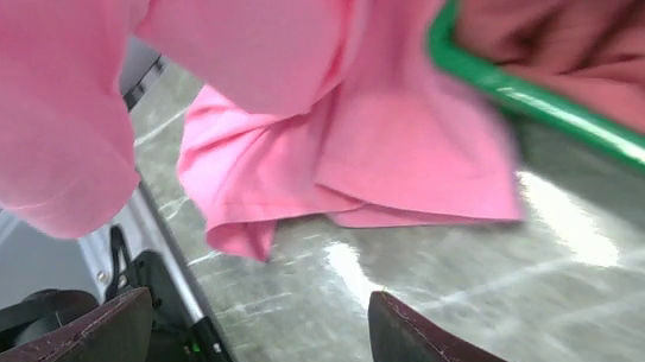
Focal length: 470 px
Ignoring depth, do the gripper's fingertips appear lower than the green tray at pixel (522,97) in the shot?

yes

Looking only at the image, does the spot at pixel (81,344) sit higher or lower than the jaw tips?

lower

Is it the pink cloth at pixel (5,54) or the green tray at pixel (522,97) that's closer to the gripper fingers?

pink cloth

